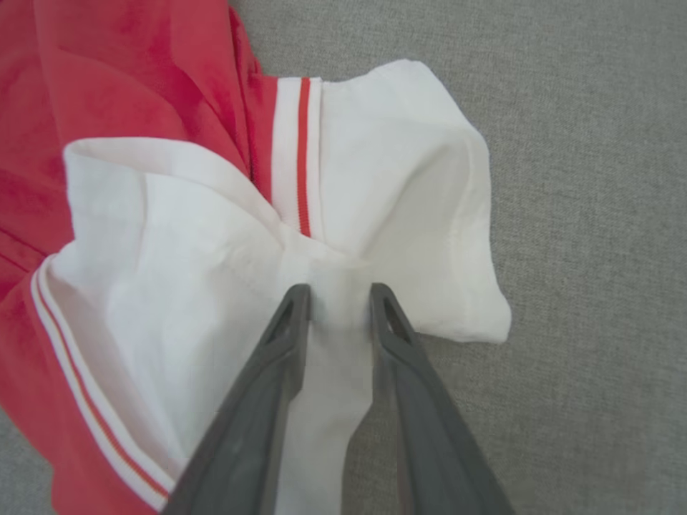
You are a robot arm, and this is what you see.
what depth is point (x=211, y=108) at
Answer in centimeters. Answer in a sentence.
The camera sees point (x=211, y=108) at a depth of 12.5 cm.

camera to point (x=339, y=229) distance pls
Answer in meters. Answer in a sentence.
The estimated depth of point (x=339, y=229) from the camera is 0.112 m.

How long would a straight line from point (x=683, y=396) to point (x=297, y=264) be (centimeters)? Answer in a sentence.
The actual distance between point (x=683, y=396) and point (x=297, y=264) is close to 13.5 cm.

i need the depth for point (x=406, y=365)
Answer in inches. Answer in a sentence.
The camera sees point (x=406, y=365) at a depth of 2.8 in.

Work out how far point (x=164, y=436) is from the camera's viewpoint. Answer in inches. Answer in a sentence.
Point (x=164, y=436) sits 3.8 in from the camera.

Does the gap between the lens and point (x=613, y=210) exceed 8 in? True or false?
false

